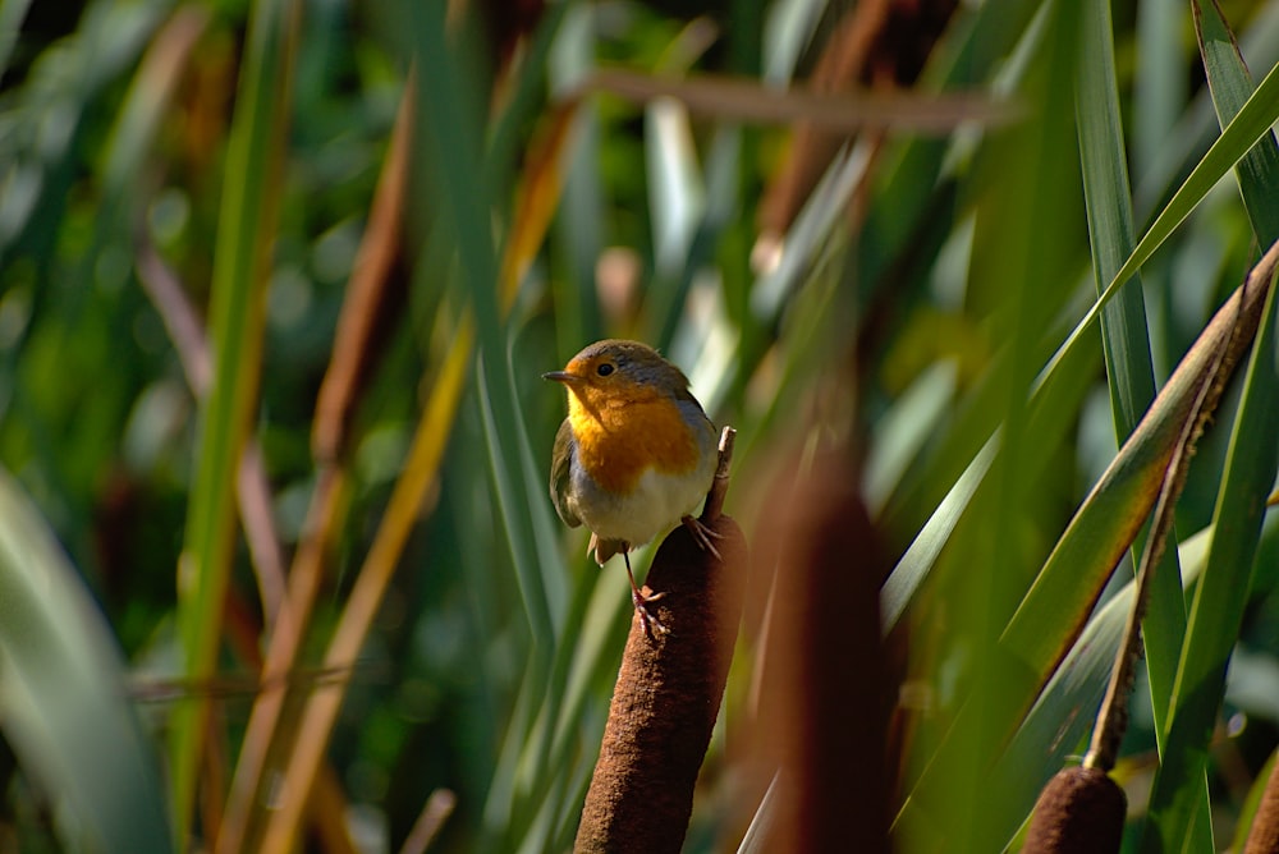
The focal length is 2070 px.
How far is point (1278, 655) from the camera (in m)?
1.023
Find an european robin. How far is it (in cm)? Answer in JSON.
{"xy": [629, 453], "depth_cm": 82.8}
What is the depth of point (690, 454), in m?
0.814
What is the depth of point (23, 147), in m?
1.127
